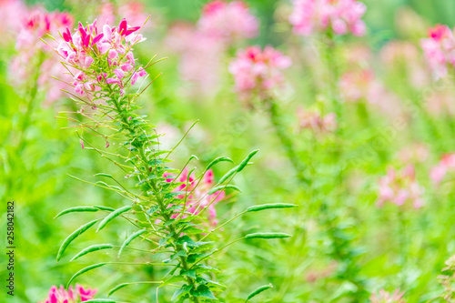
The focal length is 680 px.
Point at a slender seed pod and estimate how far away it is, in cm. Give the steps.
Location: (271, 207)
Edge pixels: (247, 209), (297, 205)
Size in the image = sqrt((297 - 247)**2 + (209 - 205)**2) = 50 px
Actual size ~ 5.6 cm
Distance from the camera = focal length * actual size / size in the image = 680 * 5.6 / 50 = 76.2 cm
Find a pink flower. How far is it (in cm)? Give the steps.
Location: (97, 48)
Edge pixels: (58, 53), (134, 58)
Size in the image = sqrt((134 - 58)**2 + (58 - 53)**2) = 76 px
Actual size ~ 8.5 cm
Distance from the camera = focal length * actual size / size in the image = 680 * 8.5 / 76 = 76.1 cm
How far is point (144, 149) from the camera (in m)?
0.78
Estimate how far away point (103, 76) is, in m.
0.75
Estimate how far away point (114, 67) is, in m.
0.77
